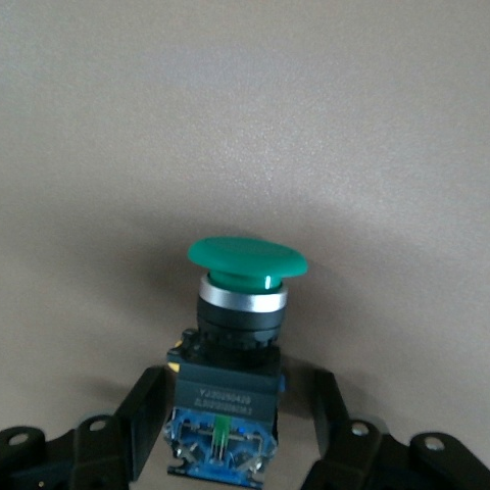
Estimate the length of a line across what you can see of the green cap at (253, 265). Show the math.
True span ≈ 3.6 cm
Endpoints: (190, 259), (304, 271)
Span in the image = sqrt((304 - 190)^2 + (271 - 259)^2) = 115 px
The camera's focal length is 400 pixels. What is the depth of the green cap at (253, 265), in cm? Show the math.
Depth = focal length * true span / span in the image = 400 * 3.6 / 115 = 12.5 cm
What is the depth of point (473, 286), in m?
0.147
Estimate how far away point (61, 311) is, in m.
0.152
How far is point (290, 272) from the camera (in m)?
0.124
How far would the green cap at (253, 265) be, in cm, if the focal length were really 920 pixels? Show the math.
Depth = focal length * true span / span in the image = 920 * 3.6 / 115 = 28.8 cm
